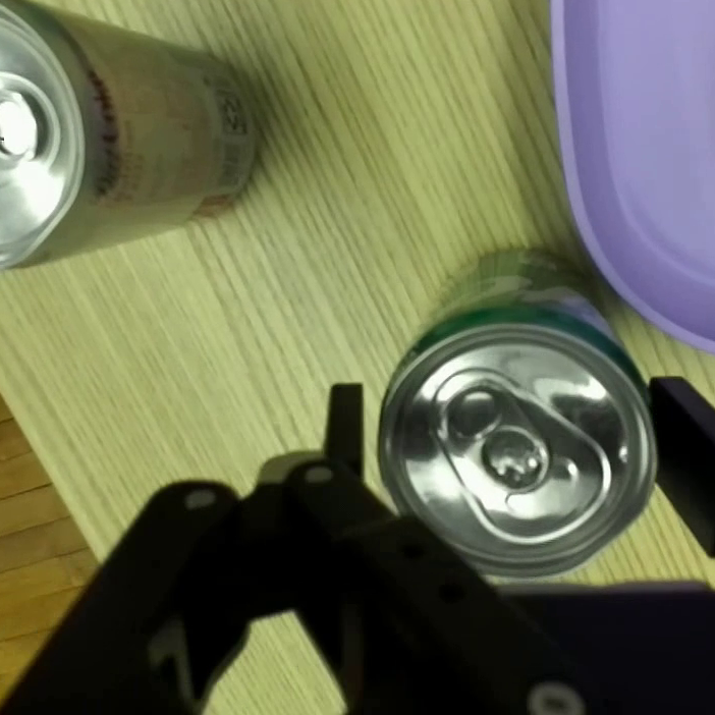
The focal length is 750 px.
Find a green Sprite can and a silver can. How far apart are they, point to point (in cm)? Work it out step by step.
Green Sprite can: at (514, 433), depth ≈ 14.9 cm
Silver can: at (44, 132), depth ≈ 14.3 cm
Gap across the image ≈ 10.8 cm
Depth gap = 14.9 - 14.3 = 0.6 cm
Total distance = √(gap across the image² + depth gap²) = √(10.8² + 0.6²) = 10.8 cm
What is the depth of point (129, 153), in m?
0.156
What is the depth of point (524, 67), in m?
0.226
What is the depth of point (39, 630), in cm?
121.3
